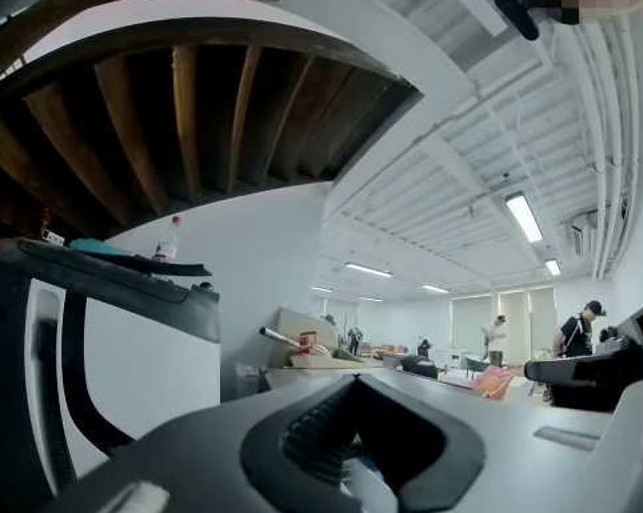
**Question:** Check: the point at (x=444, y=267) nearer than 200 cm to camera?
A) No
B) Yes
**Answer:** A

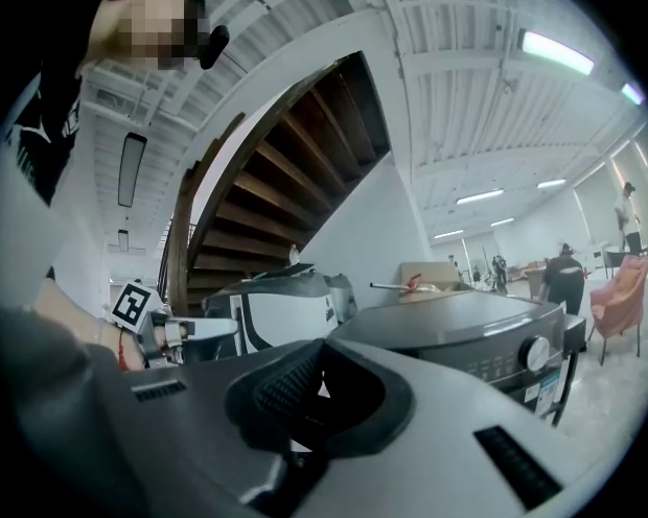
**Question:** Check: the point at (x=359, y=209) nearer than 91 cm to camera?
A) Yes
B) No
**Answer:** B

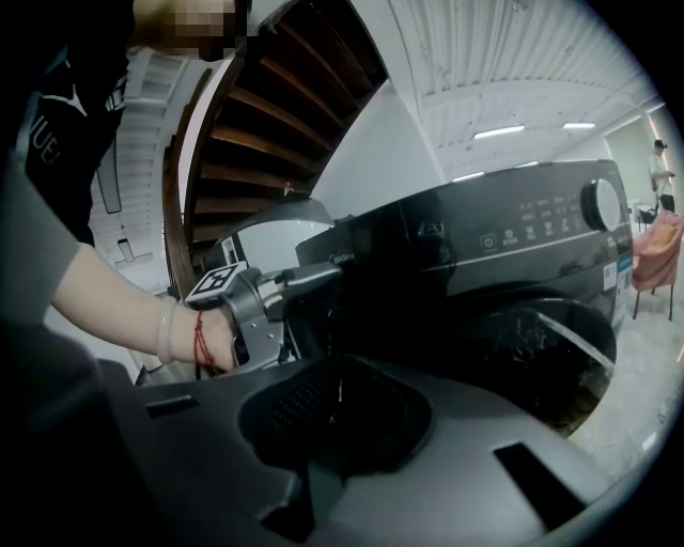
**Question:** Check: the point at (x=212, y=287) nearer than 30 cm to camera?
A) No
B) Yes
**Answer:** B

